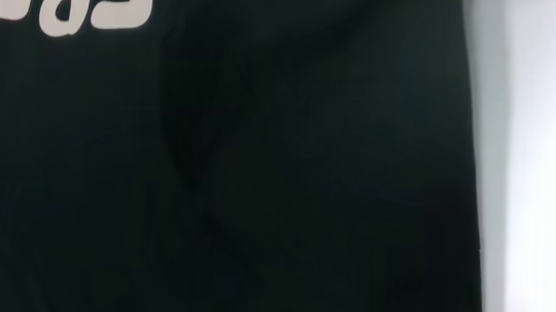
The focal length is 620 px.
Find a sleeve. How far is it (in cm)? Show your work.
Position in the image: (335, 174)
Edges: (192, 162), (474, 166)
Apparent size = √((474 - 192)² + (166 - 162)²) = 282 px
Actual size ≈ 10.6 cm
Distance = focal length · actual size / apparent size = 620 · 10.6 / 282 = 23.3 cm
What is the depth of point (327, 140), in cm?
22.8
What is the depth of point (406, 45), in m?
0.22
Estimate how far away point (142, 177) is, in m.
0.26
